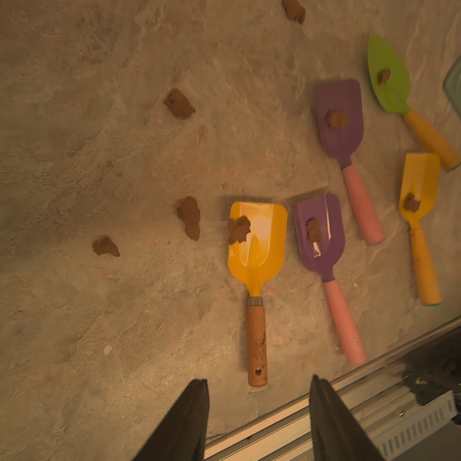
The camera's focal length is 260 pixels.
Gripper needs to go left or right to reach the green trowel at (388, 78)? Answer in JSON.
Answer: {"answer": "right"}
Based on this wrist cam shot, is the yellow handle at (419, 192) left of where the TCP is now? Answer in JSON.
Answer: {"answer": false}
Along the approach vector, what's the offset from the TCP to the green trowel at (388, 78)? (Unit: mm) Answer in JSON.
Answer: {"answer_mm": 369}
